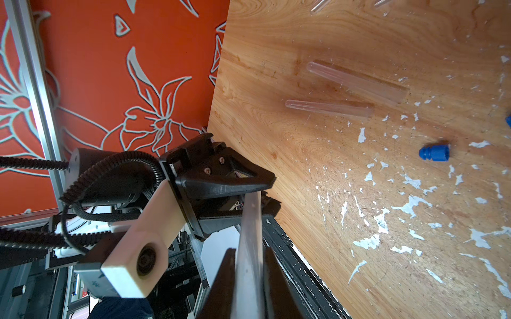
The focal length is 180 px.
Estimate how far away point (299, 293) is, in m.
0.349
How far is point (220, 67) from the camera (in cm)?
56.9
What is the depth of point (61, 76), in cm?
43.3
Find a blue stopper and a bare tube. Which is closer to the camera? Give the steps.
Blue stopper: at (437, 152), depth ≈ 18.3 cm
Bare tube: at (382, 92), depth ≈ 22.8 cm
Comparison: 18.3 < 22.8
Closer: blue stopper
